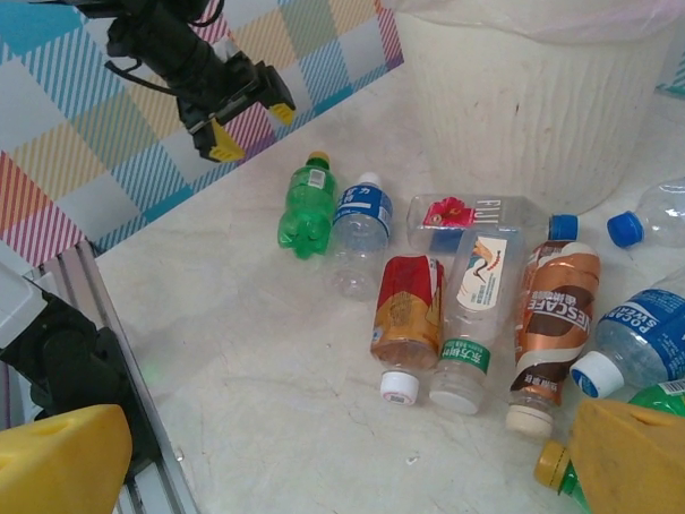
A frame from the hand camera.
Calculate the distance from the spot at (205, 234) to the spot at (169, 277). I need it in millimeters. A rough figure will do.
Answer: 78
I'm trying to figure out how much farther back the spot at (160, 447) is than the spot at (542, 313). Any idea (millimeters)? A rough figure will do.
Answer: 70
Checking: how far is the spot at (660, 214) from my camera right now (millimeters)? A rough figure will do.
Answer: 403
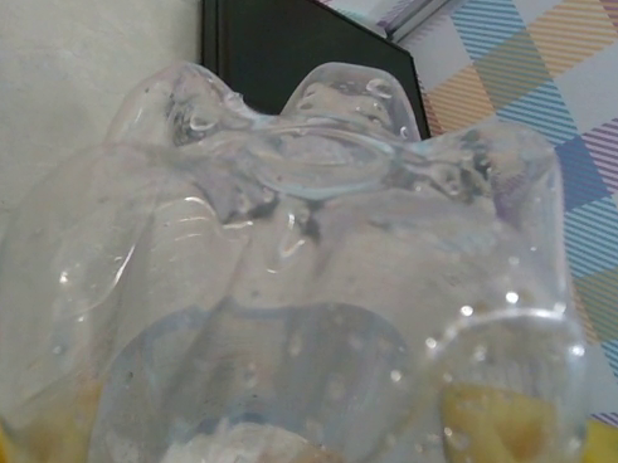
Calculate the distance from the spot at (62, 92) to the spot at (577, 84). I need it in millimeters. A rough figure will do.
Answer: 637
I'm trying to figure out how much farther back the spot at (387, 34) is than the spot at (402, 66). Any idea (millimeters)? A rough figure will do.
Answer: 199
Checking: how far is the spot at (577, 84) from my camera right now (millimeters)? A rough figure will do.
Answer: 680
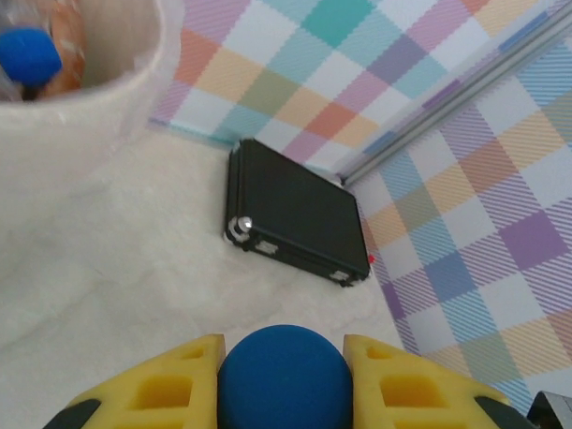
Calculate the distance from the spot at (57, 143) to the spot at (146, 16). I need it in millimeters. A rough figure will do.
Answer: 150
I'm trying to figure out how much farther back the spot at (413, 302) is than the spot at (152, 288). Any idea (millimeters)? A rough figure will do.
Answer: 381
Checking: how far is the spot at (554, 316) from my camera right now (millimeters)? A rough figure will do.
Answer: 656
